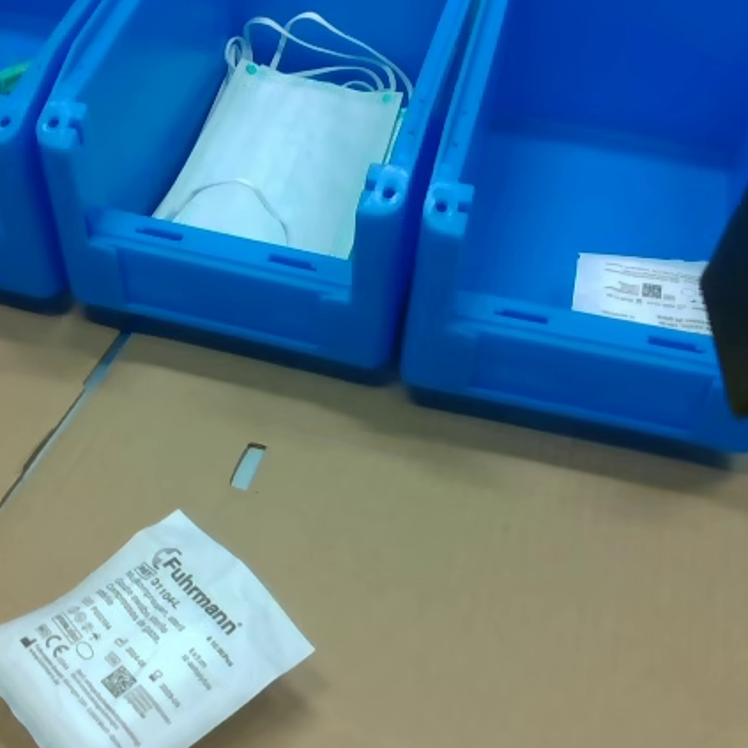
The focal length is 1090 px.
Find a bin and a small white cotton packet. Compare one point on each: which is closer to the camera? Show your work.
Bin: pixel (573, 361), depth ≈ 43.4 cm
Small white cotton packet: pixel (138, 660), depth ≈ 34.3 cm
Compare the depths: 34.3 < 43.4
Closer: small white cotton packet
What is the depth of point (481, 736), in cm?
36.1
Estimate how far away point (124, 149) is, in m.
0.493
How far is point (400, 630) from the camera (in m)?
0.392
